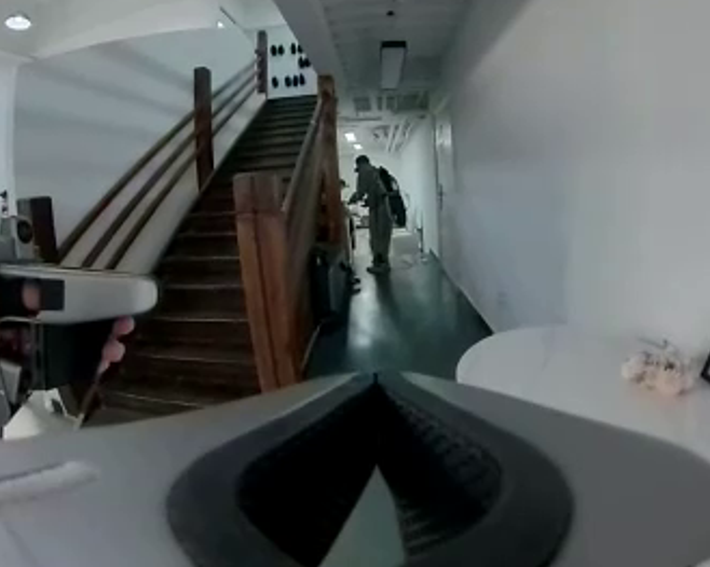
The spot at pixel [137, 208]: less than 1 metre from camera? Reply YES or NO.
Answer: NO
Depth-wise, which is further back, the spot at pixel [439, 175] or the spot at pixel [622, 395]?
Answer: the spot at pixel [439, 175]
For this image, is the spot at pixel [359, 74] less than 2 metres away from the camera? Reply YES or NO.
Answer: NO
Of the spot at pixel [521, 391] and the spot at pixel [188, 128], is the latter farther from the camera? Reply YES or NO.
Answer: YES
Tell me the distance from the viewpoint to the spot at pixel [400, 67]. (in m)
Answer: 2.55 metres
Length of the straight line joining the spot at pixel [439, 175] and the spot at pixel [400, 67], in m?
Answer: 1.90 metres
